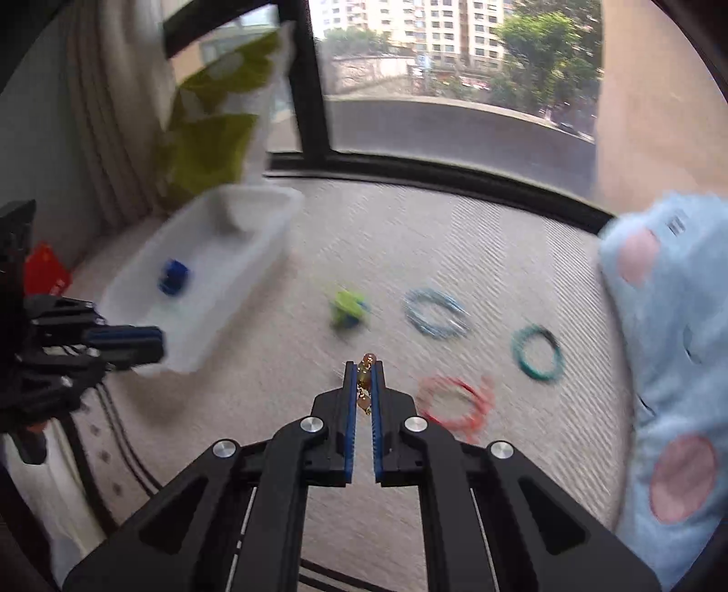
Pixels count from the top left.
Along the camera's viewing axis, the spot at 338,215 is 0.418 m out.
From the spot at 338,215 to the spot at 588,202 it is 0.461 m.
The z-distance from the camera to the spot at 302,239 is 0.385 m.
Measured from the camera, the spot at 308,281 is 0.330 m away.
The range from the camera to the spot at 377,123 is 0.455 m.
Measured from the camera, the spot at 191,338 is 0.232 m away.
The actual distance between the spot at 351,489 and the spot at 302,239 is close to 0.319 m.
